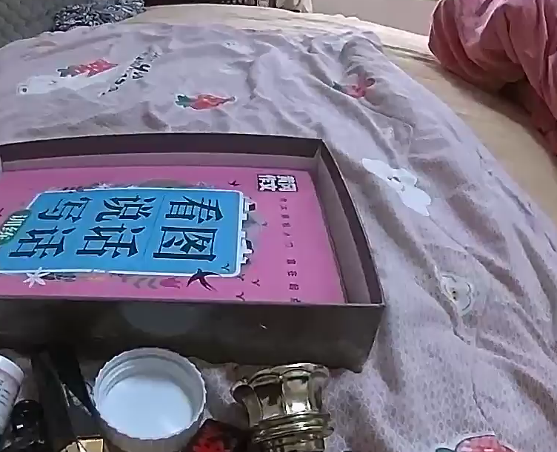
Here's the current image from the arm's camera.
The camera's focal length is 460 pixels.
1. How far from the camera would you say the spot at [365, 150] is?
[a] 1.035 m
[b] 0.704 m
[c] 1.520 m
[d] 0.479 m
[d]
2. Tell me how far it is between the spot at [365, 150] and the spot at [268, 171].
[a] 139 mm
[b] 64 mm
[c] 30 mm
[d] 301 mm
[a]
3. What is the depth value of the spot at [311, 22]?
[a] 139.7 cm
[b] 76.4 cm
[a]
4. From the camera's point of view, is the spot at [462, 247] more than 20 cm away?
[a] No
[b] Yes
[b]
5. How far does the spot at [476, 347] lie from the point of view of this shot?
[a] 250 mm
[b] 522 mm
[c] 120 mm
[a]
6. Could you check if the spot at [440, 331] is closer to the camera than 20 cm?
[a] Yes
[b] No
[b]
